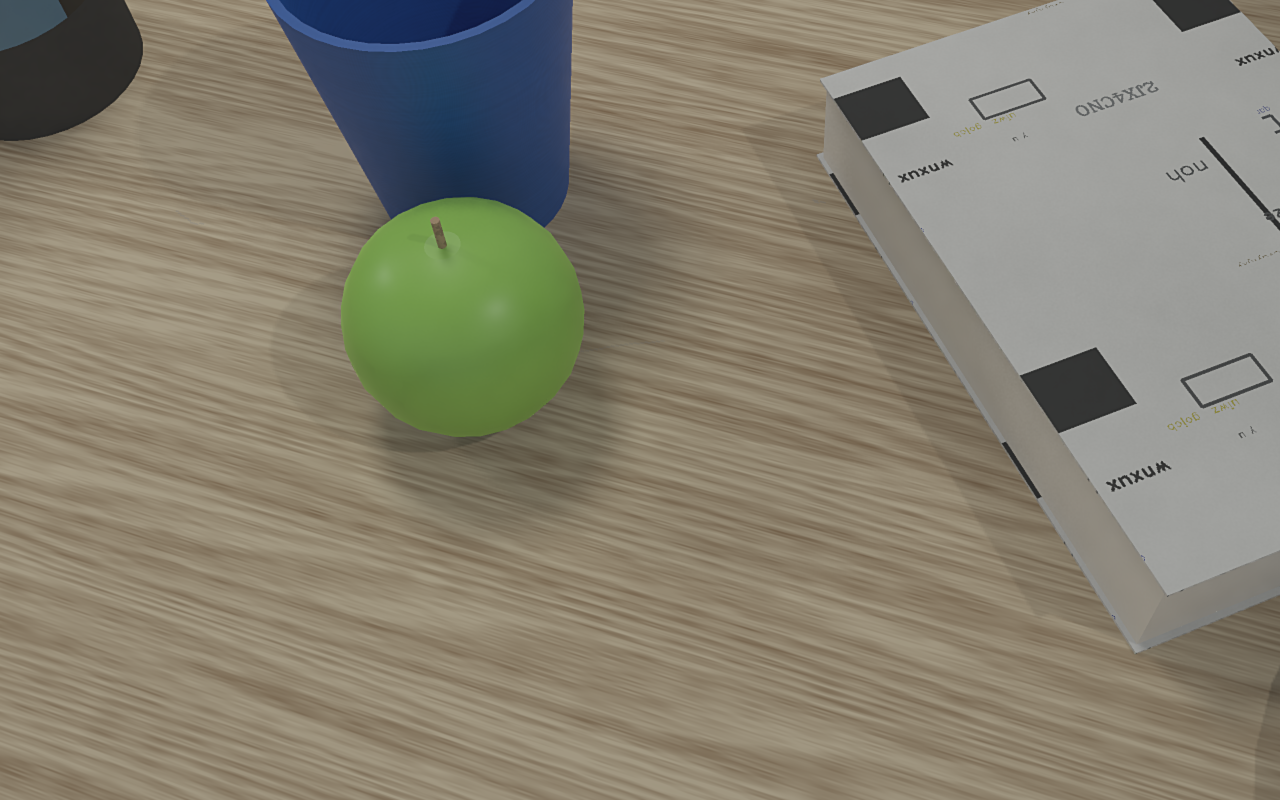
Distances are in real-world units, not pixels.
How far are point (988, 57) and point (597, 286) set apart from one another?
0.470 feet

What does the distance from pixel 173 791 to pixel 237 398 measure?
0.123 meters

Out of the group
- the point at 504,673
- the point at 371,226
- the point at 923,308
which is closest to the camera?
the point at 504,673

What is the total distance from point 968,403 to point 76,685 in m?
0.264

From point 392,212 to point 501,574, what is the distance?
0.132 metres

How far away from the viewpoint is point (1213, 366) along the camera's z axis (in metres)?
0.365

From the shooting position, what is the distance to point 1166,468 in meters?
0.349

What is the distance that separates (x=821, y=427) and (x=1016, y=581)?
0.071m

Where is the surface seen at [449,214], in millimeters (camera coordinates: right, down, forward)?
(-52, -51, 379)

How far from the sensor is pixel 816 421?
40.6 cm

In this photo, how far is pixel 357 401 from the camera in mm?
423

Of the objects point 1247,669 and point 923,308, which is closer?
point 1247,669

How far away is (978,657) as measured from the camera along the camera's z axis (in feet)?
1.186

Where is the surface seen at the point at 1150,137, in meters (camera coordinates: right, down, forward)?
(0.153, -0.078, 0.411)

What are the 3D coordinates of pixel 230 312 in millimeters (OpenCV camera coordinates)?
(-133, -28, 446)

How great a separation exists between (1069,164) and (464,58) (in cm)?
18.0

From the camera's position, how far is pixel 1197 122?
413 mm

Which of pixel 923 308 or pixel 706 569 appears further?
pixel 923 308

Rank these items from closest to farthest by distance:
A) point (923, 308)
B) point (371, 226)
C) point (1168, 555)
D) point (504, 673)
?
point (1168, 555) → point (504, 673) → point (923, 308) → point (371, 226)

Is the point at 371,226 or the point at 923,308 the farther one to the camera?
the point at 371,226

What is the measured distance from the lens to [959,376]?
0.410m

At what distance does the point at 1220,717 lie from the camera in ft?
1.141

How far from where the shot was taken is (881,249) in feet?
1.441
